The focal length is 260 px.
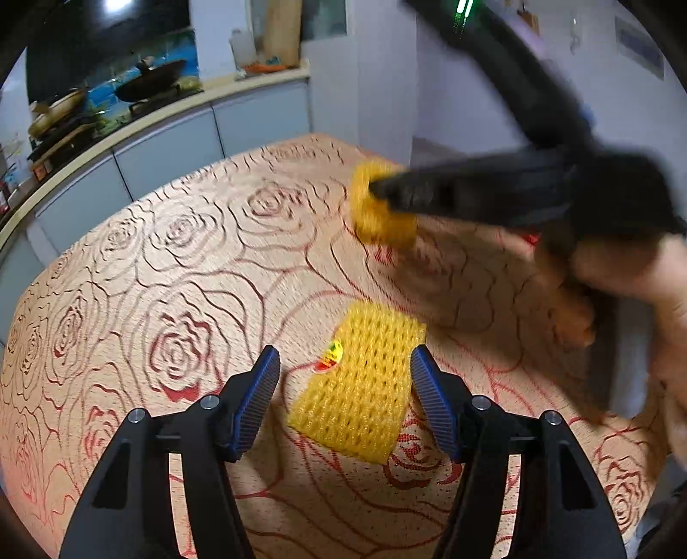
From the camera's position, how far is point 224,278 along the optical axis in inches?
7.17

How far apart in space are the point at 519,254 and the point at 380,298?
5.33 inches

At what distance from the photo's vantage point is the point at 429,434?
0.361ft

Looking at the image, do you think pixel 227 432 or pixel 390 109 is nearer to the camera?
pixel 227 432

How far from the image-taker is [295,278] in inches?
7.08

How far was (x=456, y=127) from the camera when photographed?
1.73 m

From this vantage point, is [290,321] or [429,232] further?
[429,232]

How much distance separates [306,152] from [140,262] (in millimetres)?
260

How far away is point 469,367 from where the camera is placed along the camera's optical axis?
132 mm

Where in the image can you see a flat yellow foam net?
(358, 383)

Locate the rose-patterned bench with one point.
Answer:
(171, 267)

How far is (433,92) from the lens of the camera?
1668mm

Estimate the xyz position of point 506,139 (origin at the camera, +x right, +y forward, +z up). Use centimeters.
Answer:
(120.9, 145.5, 108.2)

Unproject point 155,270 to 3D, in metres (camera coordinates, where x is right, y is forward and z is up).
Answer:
(-0.167, 0.193, 0.014)

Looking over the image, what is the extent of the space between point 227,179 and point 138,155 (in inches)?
24.68

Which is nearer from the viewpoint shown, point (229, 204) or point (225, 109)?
point (229, 204)

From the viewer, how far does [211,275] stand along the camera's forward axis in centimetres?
18.5

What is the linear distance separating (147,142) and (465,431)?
37.75 inches

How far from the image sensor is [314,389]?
0.413ft
